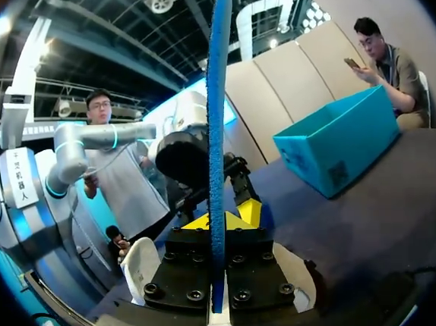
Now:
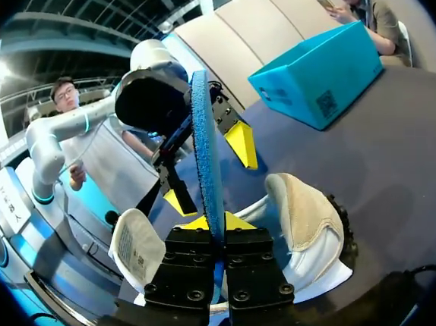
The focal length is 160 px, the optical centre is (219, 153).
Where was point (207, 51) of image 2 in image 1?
[241, 99]
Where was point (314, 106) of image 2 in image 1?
[325, 176]
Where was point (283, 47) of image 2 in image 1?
[312, 104]
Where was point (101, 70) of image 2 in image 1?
[138, 91]
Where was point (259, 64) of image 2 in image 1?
[288, 119]
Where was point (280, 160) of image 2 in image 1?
[286, 222]
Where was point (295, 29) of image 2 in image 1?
[325, 86]
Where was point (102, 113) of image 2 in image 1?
[131, 136]
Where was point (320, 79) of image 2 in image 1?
[336, 151]
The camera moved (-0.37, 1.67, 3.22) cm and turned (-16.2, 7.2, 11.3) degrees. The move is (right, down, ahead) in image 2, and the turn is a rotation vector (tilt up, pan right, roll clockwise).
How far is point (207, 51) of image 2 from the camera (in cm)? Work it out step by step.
In image 1: (241, 99)
Lens distortion: too large to triangulate
Depth ≈ 161.4 cm
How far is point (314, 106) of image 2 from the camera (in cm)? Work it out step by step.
In image 1: (325, 176)
Lens distortion: too large to triangulate
Depth ≈ 24.8 cm
